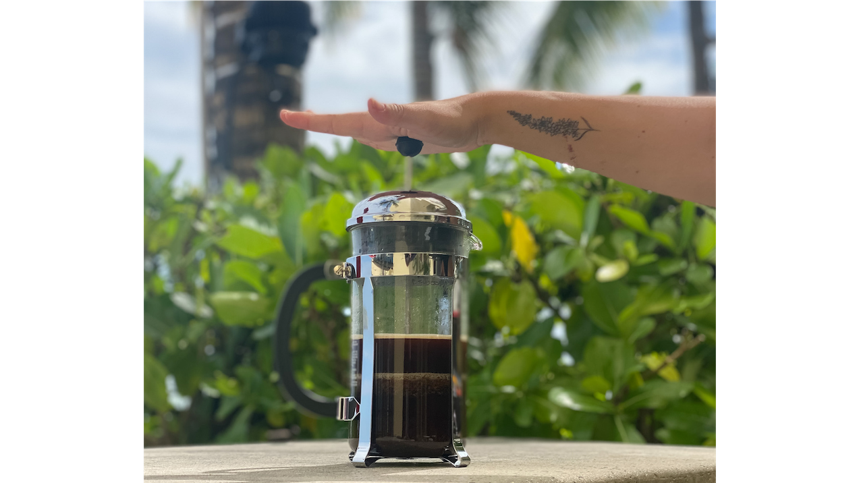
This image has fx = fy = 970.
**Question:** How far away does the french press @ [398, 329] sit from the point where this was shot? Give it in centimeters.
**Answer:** 87.7

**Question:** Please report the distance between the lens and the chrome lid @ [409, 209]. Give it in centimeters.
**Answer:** 86.7

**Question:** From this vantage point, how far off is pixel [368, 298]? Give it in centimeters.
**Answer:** 88.9

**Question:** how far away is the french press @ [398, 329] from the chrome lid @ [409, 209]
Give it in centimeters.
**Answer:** 11.0

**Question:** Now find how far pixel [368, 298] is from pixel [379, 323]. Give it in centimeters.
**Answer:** 2.6

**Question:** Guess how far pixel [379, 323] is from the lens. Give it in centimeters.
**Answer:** 88.1

